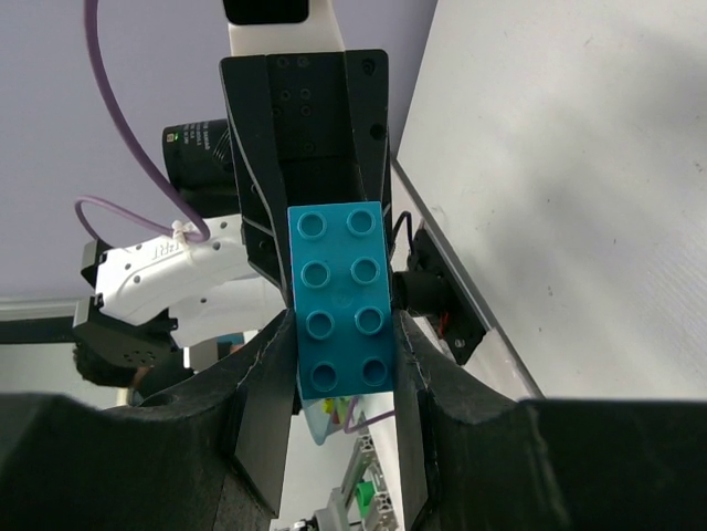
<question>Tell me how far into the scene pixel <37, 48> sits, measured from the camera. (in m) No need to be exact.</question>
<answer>Somewhere near 0.52 metres.</answer>
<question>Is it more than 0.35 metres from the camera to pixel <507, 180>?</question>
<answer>Yes</answer>
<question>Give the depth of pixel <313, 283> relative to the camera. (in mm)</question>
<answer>Approximately 137 millimetres.</answer>
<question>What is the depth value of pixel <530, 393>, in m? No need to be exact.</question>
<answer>Approximately 0.43 metres.</answer>
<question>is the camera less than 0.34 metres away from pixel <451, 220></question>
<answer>No</answer>
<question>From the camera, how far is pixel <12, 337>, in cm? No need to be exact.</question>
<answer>It's roughly 70 centimetres from the lens.</answer>
